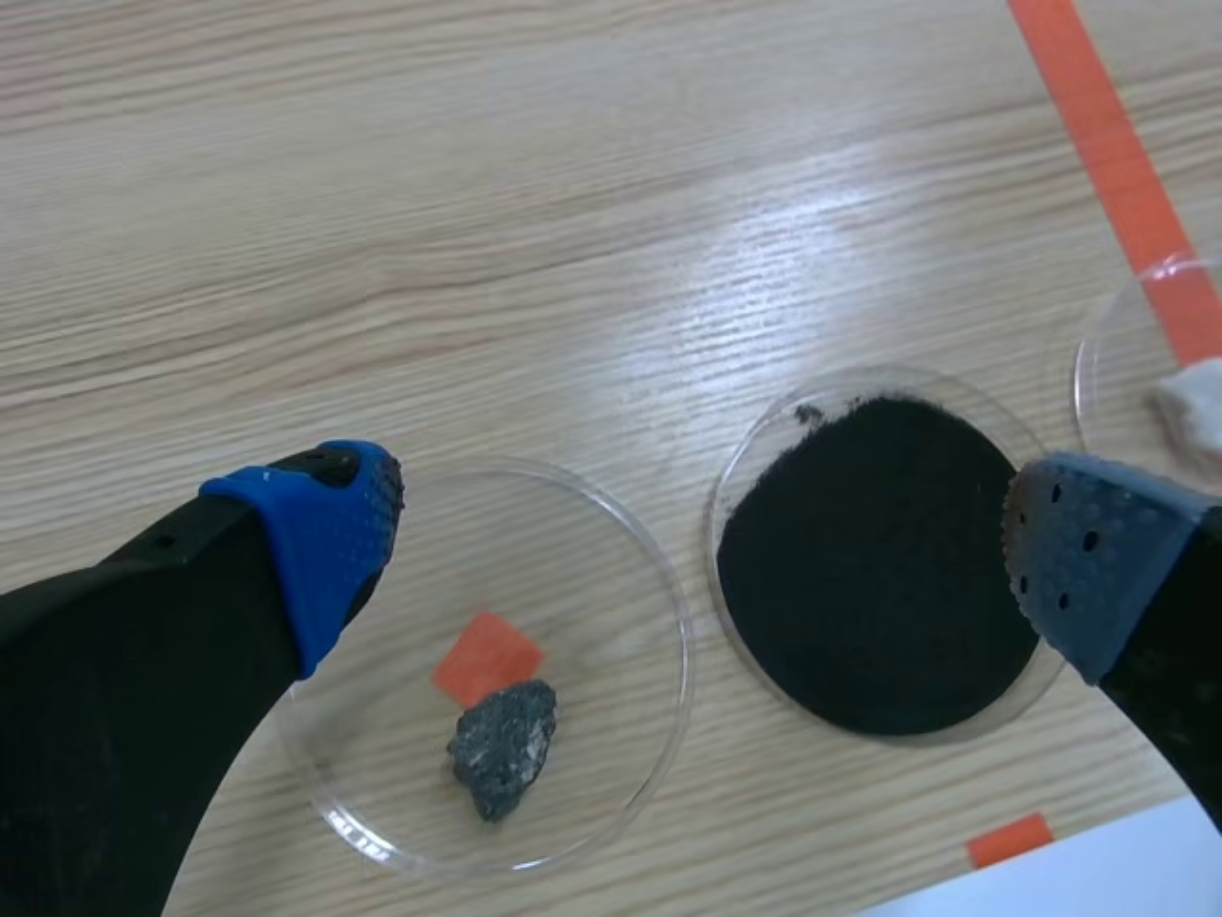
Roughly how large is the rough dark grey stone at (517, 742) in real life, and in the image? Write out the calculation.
Real span: about 2.5 cm
Edge pixels: (461, 781), (555, 716)
Apparent span = sqrt((555 - 461)^2 + (781 - 716)^2) = 114 px
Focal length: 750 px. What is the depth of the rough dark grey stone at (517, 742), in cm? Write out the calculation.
Depth = focal length * real span / apparent span = 750 * 2.5 / 114 = 16.4 cm
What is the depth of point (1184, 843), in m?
0.176
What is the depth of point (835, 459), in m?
0.190
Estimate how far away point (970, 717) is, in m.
0.177
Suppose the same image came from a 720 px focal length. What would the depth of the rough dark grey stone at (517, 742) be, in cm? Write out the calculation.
Depth = focal length * real span / apparent span = 720 * 2.5 / 114 = 15.8 cm
